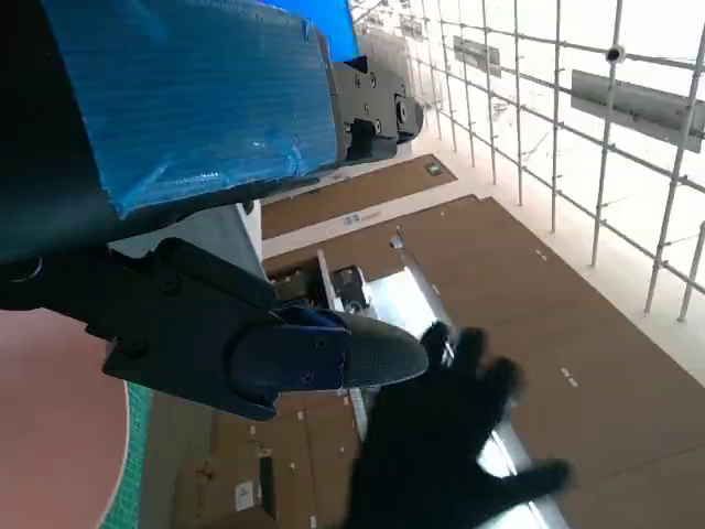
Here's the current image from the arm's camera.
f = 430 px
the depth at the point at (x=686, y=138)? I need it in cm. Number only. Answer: 216.1
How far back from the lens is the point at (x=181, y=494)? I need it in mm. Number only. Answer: 1915
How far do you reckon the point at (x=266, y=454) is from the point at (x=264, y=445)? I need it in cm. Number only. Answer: 22.0
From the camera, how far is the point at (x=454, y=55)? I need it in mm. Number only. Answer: 4119
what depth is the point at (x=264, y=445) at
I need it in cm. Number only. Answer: 229.6
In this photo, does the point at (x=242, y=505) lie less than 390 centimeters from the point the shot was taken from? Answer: Yes
